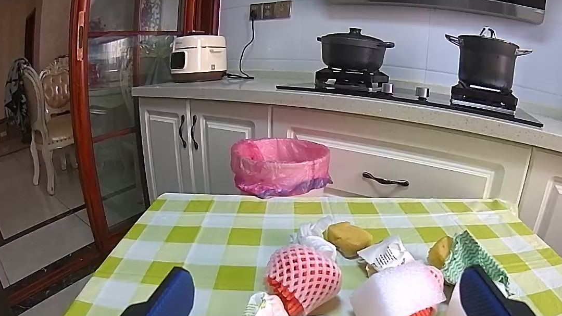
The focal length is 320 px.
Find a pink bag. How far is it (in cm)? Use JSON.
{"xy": [269, 167], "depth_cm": 68.8}
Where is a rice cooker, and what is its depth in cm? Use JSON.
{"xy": [199, 57], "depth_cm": 131.9}
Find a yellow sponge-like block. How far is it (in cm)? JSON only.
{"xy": [347, 237], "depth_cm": 49.4}
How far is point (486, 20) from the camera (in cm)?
107.5
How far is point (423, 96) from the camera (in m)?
0.835
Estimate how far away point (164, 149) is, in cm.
125.1
